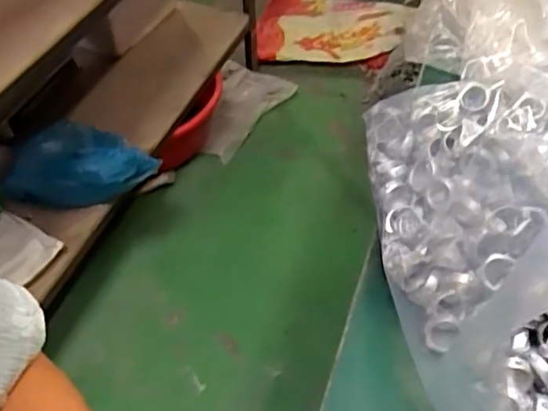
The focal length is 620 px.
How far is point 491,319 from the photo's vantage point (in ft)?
1.361

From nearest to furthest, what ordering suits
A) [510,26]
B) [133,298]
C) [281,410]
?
1. [510,26]
2. [281,410]
3. [133,298]

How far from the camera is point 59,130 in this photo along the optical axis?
1229mm

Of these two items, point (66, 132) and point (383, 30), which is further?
point (383, 30)

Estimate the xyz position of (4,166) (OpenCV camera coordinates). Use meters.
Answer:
(-0.580, -0.085, 1.307)

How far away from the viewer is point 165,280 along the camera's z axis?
1330 mm

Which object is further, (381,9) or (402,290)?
(381,9)

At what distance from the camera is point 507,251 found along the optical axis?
0.429m

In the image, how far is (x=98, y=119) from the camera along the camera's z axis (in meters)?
1.373

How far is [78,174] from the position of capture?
1126 millimetres

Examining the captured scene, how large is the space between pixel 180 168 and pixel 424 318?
3.830ft

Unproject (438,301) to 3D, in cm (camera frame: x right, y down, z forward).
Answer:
(11.3, 6.6, 43.0)

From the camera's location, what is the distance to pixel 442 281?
0.432 meters

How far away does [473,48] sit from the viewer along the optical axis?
24.62 inches

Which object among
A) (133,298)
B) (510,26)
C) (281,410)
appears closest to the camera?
(510,26)

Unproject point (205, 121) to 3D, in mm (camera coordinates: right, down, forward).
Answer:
(-161, -196, 1438)

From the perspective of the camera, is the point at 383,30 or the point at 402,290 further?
the point at 383,30

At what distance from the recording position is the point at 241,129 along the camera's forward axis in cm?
156.1

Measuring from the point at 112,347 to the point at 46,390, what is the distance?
945 mm

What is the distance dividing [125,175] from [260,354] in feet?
1.436

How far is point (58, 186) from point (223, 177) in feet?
1.488

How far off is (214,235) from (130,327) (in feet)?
0.917

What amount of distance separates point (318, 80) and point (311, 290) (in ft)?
2.207
